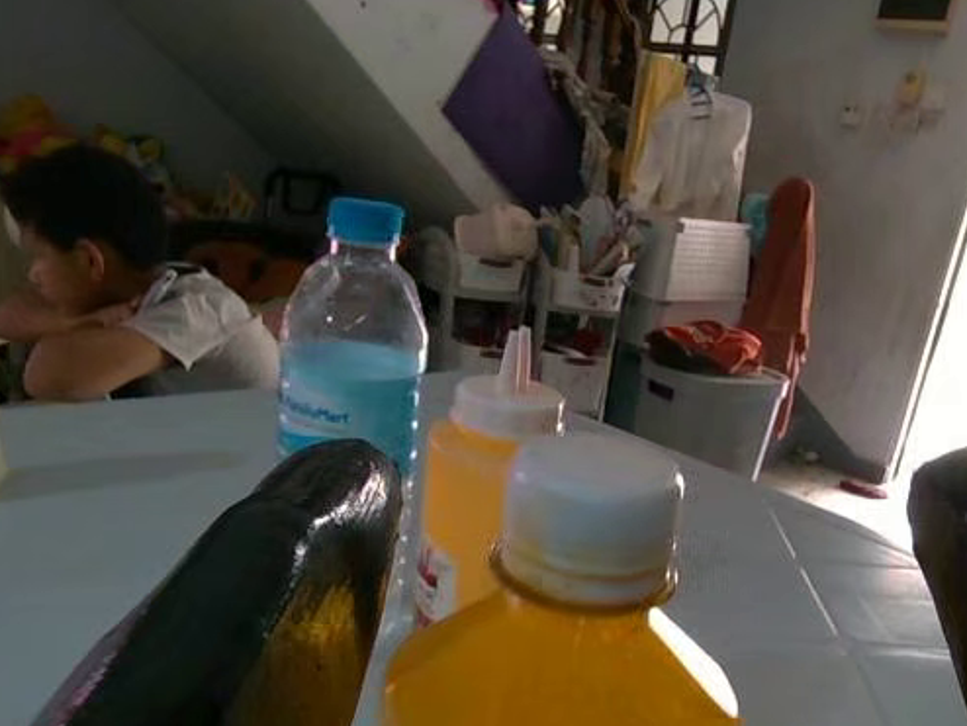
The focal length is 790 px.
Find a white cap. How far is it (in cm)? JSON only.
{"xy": [594, 499], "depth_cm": 11.9}
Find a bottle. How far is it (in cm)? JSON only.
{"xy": [558, 721], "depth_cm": 11.9}
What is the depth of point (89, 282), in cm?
114.3
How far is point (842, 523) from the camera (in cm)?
68.2
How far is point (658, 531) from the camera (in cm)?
12.4
